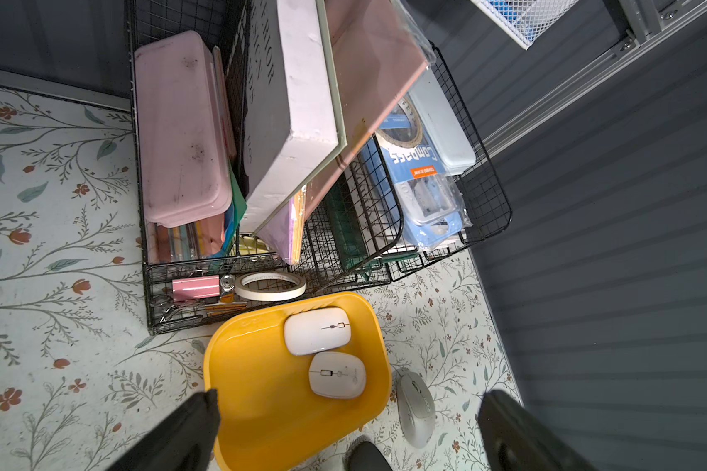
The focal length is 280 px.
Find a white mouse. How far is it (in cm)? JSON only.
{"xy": [338, 377], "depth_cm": 39.5}
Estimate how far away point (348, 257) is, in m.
0.36
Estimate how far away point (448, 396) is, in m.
0.54
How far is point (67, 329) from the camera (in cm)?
29.1
